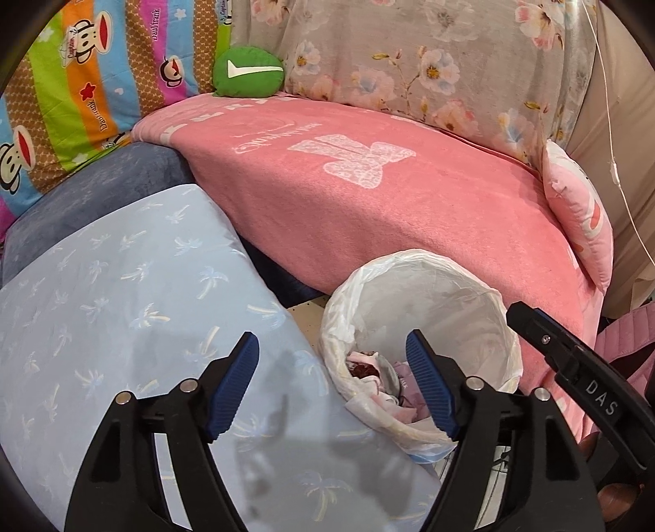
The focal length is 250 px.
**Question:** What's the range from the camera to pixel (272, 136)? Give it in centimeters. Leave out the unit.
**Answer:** 53.4

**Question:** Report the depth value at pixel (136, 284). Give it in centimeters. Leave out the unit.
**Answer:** 26.1

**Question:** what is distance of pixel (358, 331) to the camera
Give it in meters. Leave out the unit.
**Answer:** 0.381

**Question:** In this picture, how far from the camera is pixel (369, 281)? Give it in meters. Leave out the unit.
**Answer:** 0.300

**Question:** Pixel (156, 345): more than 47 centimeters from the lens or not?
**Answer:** no

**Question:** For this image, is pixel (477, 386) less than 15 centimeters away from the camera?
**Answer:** yes

